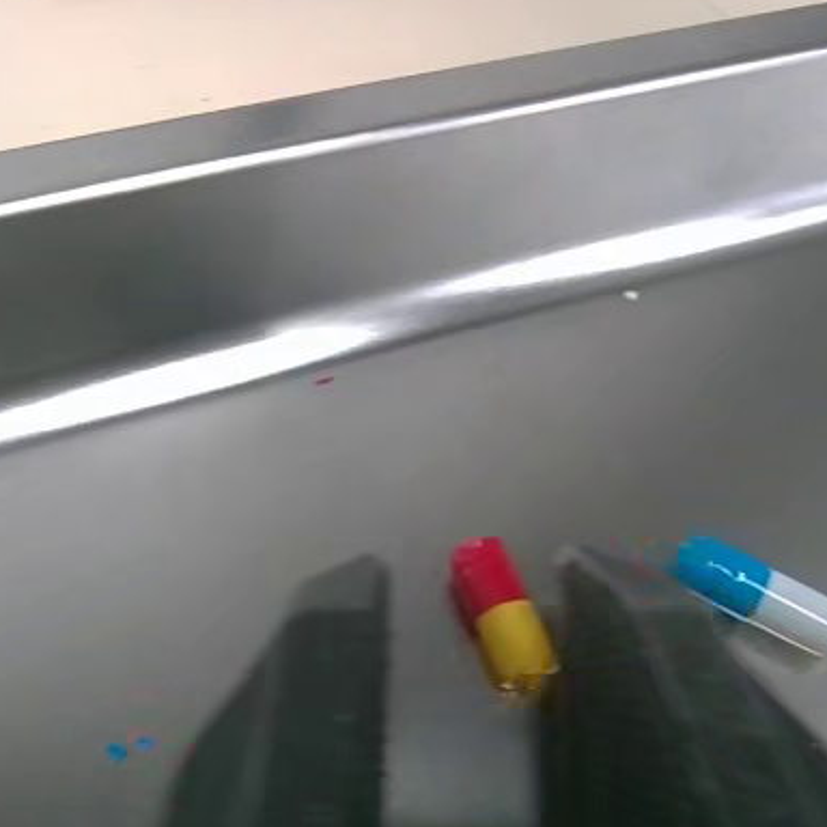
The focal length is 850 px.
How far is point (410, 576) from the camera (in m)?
0.106
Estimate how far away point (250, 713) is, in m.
0.074
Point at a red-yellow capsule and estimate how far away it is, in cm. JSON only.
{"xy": [500, 614], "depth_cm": 10.3}
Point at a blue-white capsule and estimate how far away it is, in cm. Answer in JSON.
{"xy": [731, 578], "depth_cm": 10.5}
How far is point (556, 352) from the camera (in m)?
0.127
